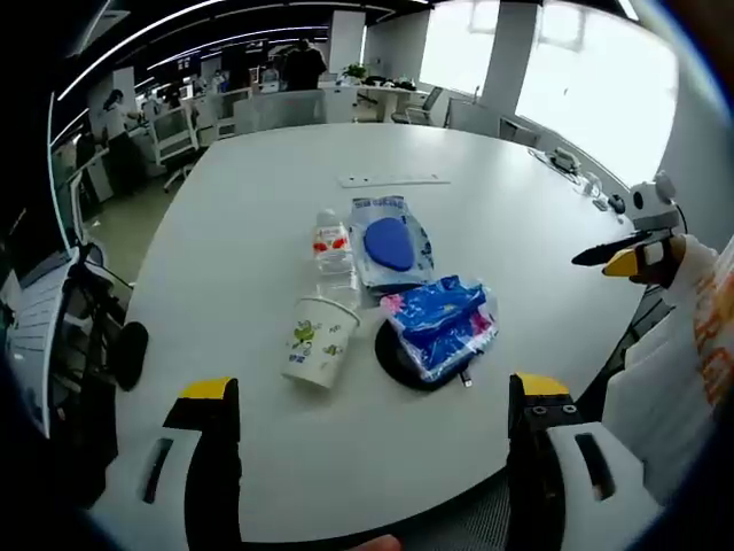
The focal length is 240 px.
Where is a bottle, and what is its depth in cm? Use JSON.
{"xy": [337, 286], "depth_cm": 29.0}
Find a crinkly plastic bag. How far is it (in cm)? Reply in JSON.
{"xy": [444, 320], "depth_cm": 25.7}
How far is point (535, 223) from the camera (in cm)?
53.3
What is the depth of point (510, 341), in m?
0.297
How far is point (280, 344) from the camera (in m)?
0.266
